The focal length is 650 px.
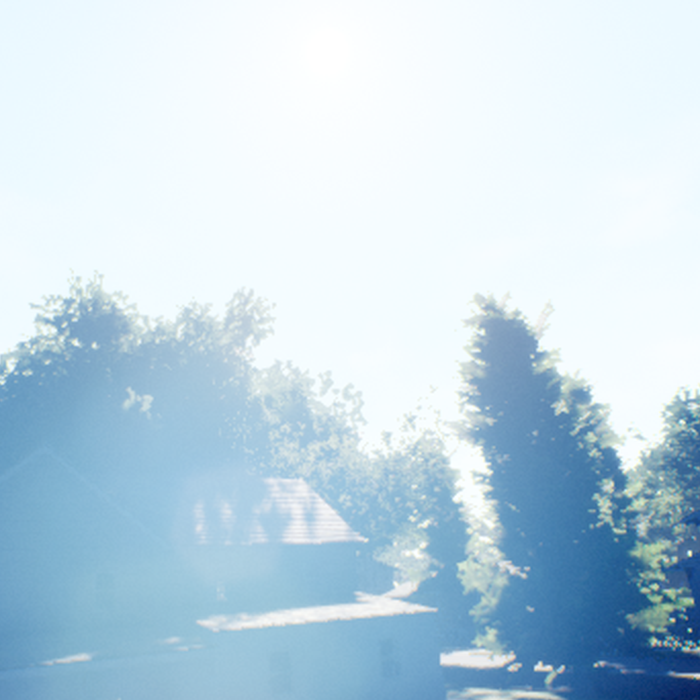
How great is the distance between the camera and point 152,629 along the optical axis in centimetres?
2324

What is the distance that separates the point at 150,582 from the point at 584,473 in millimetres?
17638

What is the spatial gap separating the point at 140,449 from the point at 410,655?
18546 mm

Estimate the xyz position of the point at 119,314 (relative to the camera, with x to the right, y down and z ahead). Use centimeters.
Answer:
(-1579, -219, 4317)

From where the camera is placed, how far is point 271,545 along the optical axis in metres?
29.1

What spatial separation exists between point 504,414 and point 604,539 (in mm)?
6179

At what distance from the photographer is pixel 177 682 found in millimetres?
23522

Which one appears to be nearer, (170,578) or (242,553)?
(170,578)

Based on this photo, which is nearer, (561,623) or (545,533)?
(561,623)

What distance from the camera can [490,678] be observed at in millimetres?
28660

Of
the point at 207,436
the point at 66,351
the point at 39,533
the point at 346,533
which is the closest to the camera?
the point at 39,533

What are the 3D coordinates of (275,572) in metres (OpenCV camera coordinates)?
(-3.53, 10.47, 29.22)

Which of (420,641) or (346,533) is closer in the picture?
(420,641)

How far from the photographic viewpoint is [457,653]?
45.8m

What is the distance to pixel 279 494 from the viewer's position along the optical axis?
114ft

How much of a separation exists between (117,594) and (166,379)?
22.4 metres

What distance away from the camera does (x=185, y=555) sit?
27.0m

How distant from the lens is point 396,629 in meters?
26.0

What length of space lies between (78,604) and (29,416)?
1878 centimetres

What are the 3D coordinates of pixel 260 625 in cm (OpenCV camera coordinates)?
(-326, 1010, 2254)

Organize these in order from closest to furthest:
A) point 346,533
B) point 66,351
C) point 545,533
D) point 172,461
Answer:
point 545,533 < point 346,533 < point 172,461 < point 66,351

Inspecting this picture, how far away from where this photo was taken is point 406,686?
2526cm

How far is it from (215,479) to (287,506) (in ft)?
13.8
